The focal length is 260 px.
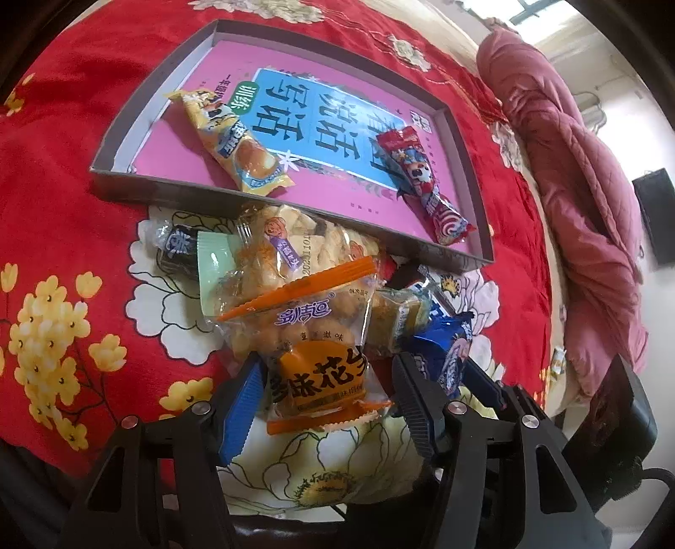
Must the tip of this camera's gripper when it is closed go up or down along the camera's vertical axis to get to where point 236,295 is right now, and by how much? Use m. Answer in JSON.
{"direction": "up", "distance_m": 0.032}

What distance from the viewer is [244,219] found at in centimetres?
11.7

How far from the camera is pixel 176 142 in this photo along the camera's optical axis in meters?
0.129

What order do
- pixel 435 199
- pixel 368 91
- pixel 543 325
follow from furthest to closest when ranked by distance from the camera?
pixel 543 325
pixel 368 91
pixel 435 199

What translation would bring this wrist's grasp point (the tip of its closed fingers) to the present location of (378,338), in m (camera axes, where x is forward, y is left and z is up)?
(0.018, -0.027, 0.006)

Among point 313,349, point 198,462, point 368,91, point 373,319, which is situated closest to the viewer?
point 198,462

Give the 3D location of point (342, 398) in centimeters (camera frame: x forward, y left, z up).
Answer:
(10.9, -0.5, -4.9)

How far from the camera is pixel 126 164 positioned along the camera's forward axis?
0.355ft

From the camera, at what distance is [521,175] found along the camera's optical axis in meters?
0.403

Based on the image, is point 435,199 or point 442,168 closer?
point 435,199

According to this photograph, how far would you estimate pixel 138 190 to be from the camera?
0.102m

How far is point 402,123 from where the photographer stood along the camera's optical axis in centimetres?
23.9

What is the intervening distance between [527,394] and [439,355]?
10.9cm

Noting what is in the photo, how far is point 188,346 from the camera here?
120 mm

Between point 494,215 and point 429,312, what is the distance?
0.220 metres

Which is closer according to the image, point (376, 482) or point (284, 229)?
point (284, 229)

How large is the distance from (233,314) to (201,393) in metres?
0.051

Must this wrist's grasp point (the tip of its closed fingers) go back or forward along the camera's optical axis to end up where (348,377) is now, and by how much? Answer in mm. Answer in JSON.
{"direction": "back", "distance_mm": 23}

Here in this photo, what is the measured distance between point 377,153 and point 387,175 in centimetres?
2.3

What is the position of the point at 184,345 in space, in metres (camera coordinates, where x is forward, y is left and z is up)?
(0.119, 0.077, -0.029)

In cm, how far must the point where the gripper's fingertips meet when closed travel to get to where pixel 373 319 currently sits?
3.4

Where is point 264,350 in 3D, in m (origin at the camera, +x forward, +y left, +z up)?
(0.110, 0.030, -0.027)

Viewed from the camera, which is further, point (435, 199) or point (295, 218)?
point (435, 199)

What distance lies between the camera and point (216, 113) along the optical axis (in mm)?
126

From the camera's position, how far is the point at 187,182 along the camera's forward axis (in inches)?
4.11

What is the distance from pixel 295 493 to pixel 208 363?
0.314 feet

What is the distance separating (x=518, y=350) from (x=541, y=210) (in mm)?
407
